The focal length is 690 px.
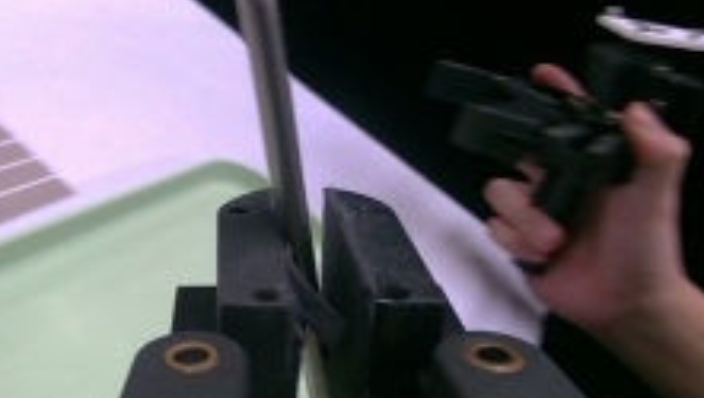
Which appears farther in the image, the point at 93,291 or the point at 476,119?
the point at 476,119

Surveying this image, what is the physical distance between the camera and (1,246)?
22.2 centimetres

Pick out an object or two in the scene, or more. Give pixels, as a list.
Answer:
- handle (272, 84)

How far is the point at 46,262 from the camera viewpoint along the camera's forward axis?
0.788 feet

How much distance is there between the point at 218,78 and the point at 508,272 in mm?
256

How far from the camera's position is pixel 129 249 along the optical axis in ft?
0.91

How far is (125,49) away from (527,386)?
0.43 metres

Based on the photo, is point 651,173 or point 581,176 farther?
point 651,173

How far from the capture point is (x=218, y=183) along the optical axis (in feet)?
1.20

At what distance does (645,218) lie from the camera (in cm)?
42.3

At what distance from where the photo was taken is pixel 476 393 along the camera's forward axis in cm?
6.8

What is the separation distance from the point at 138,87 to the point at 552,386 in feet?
1.25

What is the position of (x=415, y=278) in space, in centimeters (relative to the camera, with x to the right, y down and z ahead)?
(0.7, 1.0, 8.5)

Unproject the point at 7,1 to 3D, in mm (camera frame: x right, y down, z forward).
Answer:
(-206, -120, 394)

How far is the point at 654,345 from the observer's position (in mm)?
443

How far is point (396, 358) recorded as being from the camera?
81mm

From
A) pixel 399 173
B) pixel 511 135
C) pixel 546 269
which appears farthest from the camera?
pixel 399 173

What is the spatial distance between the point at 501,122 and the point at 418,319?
32.0cm
